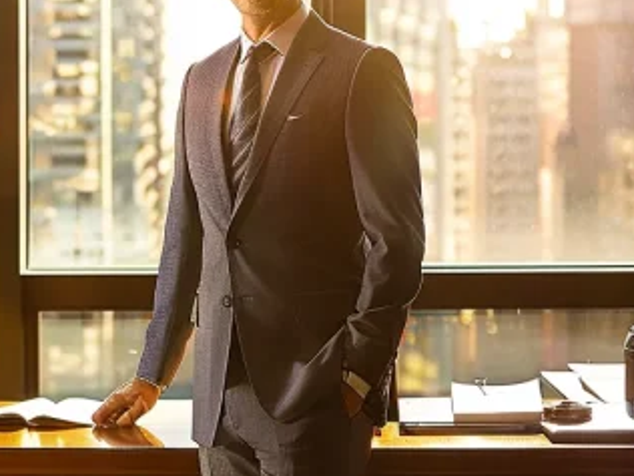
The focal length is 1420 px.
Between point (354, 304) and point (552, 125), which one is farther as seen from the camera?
point (552, 125)

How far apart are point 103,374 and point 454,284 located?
3.26 ft

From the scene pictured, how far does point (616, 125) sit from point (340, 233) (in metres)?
1.82

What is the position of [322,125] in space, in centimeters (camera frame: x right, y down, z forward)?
(1, -19, 244)

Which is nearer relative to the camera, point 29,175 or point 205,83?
point 205,83

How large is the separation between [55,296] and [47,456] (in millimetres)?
1293

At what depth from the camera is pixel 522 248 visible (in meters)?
4.08

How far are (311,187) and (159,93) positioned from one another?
1.55 metres

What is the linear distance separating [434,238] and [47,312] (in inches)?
43.2

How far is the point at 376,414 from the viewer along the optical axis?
8.04 ft

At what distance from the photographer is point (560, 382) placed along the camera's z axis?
3171 millimetres

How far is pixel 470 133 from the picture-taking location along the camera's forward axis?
4.04 meters

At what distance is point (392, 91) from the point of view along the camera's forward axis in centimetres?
246

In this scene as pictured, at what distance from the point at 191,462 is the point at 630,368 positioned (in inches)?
35.6

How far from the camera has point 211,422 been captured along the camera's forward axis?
2518 mm

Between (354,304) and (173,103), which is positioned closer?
(354,304)

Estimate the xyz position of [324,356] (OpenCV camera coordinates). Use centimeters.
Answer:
(1, 20, 239)

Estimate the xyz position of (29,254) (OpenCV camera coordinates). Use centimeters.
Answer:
(-79, 5, 387)

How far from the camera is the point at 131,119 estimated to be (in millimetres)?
3889

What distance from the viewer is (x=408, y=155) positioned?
2436 mm

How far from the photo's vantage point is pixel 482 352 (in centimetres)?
408
